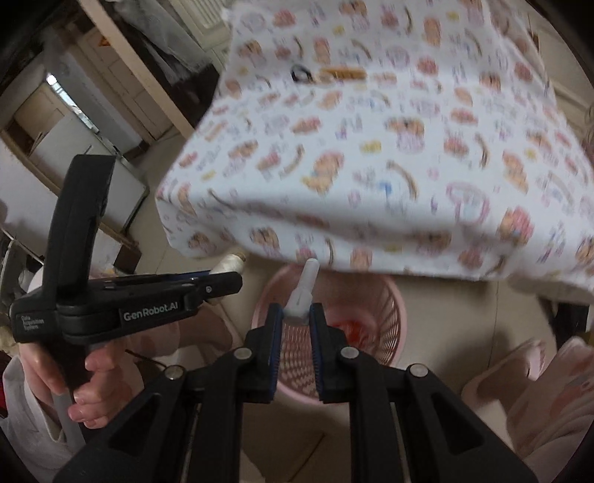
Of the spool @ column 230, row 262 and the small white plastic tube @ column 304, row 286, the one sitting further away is the spool.
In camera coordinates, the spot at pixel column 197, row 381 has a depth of 2.6 inches.
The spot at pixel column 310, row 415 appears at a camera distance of 16.9 inches.
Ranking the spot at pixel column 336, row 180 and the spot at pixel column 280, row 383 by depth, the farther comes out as the spot at pixel column 280, row 383.
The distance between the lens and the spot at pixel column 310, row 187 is 6.5 inches.
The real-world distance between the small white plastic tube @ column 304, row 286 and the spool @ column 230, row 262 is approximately 3.2 inches.
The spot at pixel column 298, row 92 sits 10.2 inches from the camera.
